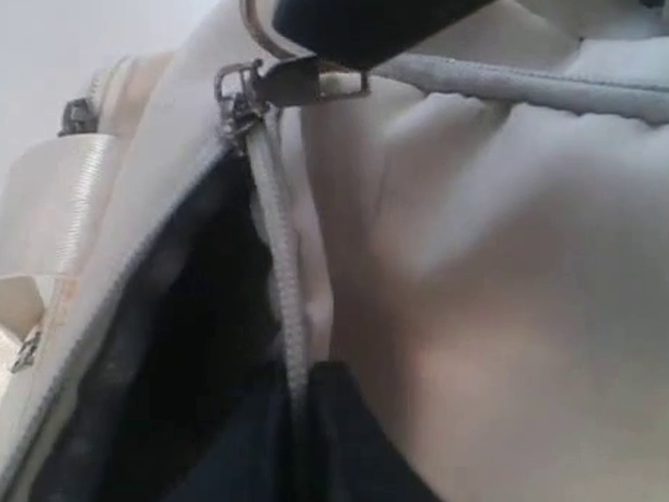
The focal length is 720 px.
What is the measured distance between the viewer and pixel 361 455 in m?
0.088

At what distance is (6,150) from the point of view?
391mm

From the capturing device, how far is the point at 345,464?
86mm

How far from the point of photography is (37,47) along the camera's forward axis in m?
0.423

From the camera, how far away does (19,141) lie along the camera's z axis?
0.393m

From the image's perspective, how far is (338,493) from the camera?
0.264 ft

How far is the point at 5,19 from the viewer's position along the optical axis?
438mm

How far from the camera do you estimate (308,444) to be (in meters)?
0.104
